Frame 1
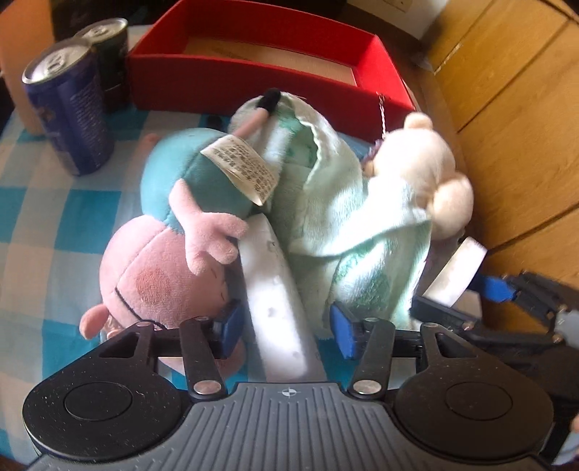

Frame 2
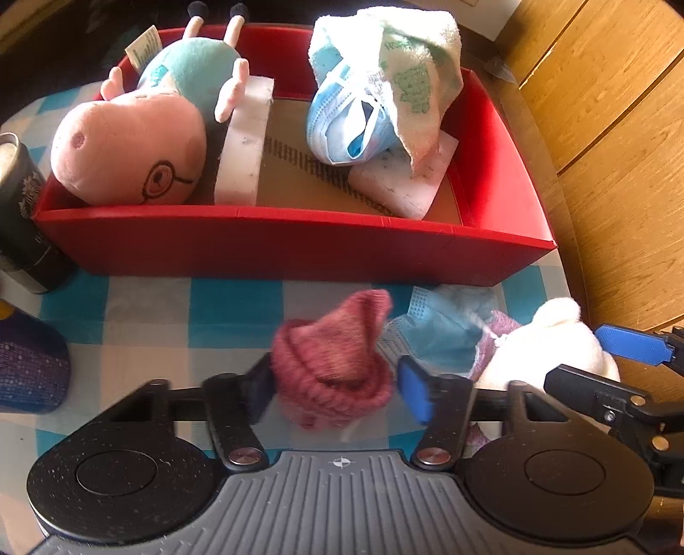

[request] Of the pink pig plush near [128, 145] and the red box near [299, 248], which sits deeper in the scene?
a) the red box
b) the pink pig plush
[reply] a)
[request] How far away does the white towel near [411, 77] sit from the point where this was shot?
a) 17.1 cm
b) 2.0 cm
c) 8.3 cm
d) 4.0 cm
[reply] a)
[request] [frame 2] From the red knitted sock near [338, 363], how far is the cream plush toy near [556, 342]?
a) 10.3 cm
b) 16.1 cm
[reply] a)
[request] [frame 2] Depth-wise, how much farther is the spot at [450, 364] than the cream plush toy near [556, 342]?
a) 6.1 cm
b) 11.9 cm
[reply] a)
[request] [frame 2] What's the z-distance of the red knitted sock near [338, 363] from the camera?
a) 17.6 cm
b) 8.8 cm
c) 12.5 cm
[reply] c)
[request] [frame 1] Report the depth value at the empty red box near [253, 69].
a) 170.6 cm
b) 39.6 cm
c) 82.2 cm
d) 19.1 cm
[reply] d)
